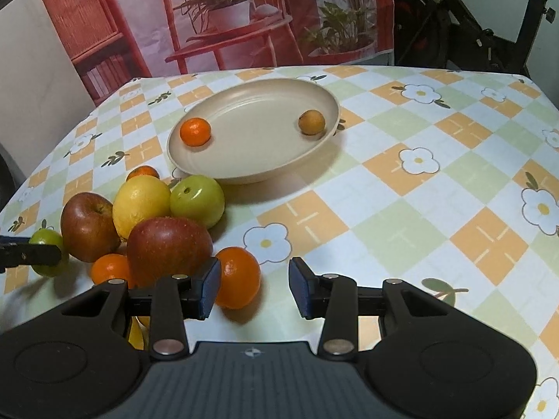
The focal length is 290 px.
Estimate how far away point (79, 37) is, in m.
0.67
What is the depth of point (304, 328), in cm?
17.1
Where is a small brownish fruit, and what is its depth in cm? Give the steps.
Position in the image: (311, 123)
Opposite edges: (297, 125), (325, 121)
Size in the image = √((325 - 297)² + (125 - 121)²) = 28 px
True size ≈ 2.9 cm
Distance from the camera = focal length × true size / size in the image = 290 × 2.9 / 28 = 30.0 cm
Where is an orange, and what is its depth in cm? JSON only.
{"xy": [237, 278], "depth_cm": 17.7}
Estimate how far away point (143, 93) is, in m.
0.55
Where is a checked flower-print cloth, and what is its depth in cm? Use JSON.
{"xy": [429, 208], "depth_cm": 20.6}
